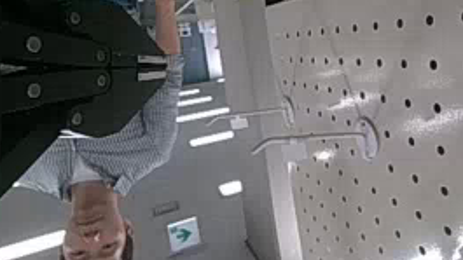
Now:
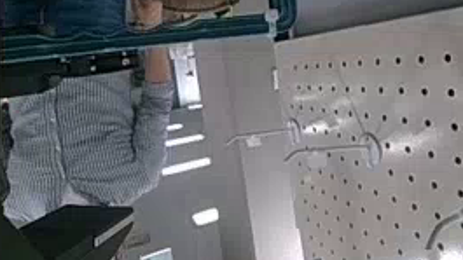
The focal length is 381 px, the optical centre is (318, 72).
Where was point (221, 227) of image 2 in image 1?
[244, 199]
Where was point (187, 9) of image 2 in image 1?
out of view
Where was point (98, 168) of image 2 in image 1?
[108, 142]
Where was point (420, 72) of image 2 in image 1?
[428, 38]
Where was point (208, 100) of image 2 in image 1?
[229, 73]
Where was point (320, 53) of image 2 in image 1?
[312, 17]
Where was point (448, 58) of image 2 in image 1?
out of view
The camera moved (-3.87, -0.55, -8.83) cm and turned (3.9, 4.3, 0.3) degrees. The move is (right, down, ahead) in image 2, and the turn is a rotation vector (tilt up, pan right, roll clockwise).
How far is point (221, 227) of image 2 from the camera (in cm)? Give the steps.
Match in image 1: (244, 199)
Lens distortion: small
With the camera's turn undone = (244, 199) rotated by (-3.9, -4.3, -0.3) degrees = (212, 232)
Disparity in x = 212 - 221 = -9 px, too small to triangulate
Estimated depth ≈ 286.4 cm
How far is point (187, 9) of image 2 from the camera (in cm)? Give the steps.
Match in image 1: out of view, so can't triangulate
Estimated depth ≈ 203.2 cm
